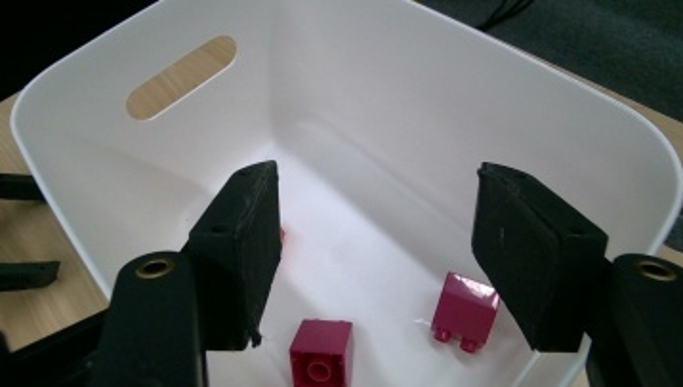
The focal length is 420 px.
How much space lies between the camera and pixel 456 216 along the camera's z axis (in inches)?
11.46

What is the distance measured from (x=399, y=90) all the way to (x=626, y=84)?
1.21 meters

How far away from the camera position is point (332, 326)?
0.805 ft

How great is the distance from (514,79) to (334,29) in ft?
0.41

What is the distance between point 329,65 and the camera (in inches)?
11.60

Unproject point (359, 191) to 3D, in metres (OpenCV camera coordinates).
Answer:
(0.014, -0.002, 0.317)

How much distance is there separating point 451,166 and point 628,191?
0.372 ft

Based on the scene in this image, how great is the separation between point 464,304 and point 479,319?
0.01 metres

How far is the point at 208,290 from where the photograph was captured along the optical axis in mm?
75

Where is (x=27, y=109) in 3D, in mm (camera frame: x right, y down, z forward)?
(-154, -41, 202)

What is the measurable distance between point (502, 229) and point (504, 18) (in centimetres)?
148.2

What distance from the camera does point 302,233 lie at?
306 millimetres

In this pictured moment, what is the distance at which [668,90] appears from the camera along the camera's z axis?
3.688 ft

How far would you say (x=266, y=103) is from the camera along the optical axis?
1.083 feet

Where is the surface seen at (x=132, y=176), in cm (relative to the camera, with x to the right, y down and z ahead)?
(-13.7, -1.1, 27.2)

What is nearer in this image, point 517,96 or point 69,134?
point 517,96

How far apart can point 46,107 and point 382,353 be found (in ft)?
0.76

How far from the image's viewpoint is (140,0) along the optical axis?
2.118 feet

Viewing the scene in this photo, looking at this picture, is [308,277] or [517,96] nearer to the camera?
[517,96]

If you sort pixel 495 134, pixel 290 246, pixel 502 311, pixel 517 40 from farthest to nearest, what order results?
1. pixel 517 40
2. pixel 290 246
3. pixel 502 311
4. pixel 495 134

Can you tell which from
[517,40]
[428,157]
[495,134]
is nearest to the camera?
[495,134]

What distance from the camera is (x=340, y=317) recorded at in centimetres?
27.1

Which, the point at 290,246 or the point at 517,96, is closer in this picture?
the point at 517,96
